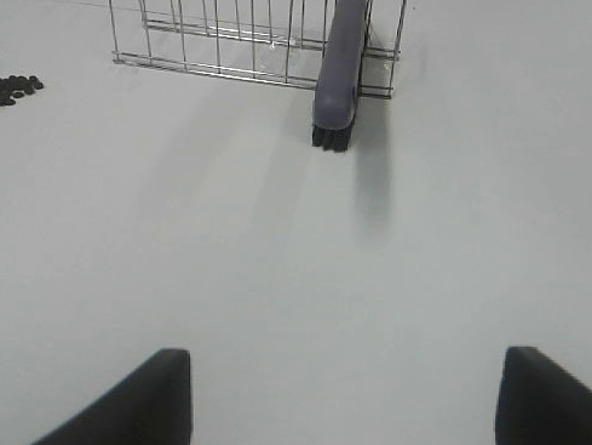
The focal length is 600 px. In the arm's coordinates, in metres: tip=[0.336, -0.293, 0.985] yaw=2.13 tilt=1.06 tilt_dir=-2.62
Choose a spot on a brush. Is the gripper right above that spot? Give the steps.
Brush: at (342, 60)
Where the gripper would land: below the picture
Error right in the picture ≈ 0.016 m
Error up in the picture ≈ 0.350 m
Picture right, in the arm's axes = (cos(yaw), sin(yaw)) = (cos(2.13), sin(2.13)) = (-0.531, 0.848)
Picture up, in the arm's axes = (-sin(yaw), cos(yaw)) = (-0.848, -0.531)
Move = error right × picture right + error up × picture up = 0.016 × (-0.531, 0.848) + 0.350 × (-0.848, -0.531) = (-0.305, -0.172) m
New position = tip + move = (0.336, -0.293) + (-0.305, -0.172) = (0.031, -0.465) m
Length of the move = √((-0.305)² + (-0.172)²) = 0.350 m
Lined up (within 0.02 m)? 0.350 ≥ 0.02, so no
